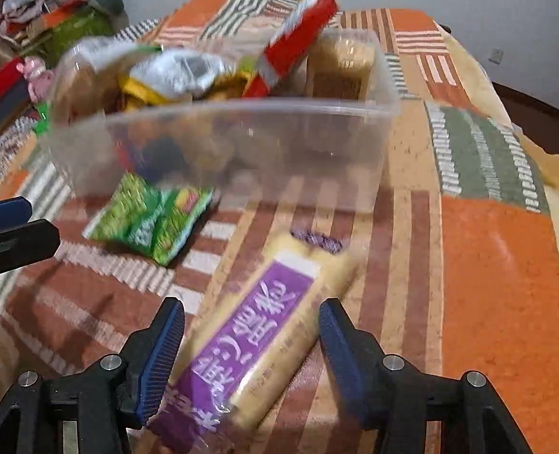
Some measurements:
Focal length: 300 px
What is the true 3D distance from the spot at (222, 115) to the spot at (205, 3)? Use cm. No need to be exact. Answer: Roughly 71 centimeters
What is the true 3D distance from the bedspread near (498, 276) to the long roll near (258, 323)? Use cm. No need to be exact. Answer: Roughly 14 centimeters
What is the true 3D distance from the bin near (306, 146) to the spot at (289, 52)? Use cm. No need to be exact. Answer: Roughly 5 centimeters
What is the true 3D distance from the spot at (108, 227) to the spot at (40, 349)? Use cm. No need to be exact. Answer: Roughly 10 centimeters
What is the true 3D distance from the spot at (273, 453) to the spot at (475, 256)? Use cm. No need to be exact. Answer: Roughly 15 centimeters
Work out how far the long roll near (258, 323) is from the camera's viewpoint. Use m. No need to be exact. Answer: Roughly 0.11 meters
